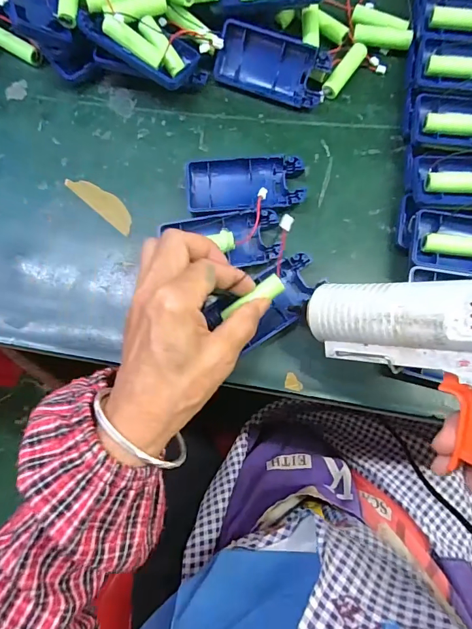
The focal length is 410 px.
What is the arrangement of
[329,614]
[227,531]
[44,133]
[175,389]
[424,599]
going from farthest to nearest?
[227,531]
[44,133]
[424,599]
[329,614]
[175,389]

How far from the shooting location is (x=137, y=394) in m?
0.223

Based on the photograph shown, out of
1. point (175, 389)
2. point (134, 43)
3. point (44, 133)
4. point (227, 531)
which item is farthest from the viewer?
point (227, 531)

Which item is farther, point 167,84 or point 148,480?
point 167,84

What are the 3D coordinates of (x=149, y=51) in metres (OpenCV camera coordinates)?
(-0.068, -0.205, 0.317)

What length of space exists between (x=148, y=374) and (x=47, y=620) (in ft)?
0.523

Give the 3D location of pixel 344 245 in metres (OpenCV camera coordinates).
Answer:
(0.088, -0.056, 0.329)

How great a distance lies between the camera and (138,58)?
31.6 centimetres

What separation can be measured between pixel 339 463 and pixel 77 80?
1.634 feet

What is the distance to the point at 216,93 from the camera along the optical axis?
35.3cm

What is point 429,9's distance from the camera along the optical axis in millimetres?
330

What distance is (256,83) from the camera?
0.350 metres

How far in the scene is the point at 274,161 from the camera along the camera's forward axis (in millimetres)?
332

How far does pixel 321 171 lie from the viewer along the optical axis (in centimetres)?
34.0

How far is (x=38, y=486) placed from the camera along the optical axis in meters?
0.218

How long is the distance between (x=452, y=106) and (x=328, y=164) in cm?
10.5

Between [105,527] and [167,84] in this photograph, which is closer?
[105,527]

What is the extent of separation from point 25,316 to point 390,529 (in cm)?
42.3

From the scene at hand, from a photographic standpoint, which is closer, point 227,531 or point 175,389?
point 175,389

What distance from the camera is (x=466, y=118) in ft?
1.030

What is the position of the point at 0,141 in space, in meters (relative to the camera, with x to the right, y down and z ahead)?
(-0.201, -0.148, 0.347)

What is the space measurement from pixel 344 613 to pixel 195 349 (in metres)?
0.199

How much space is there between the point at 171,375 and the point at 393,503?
0.371 metres
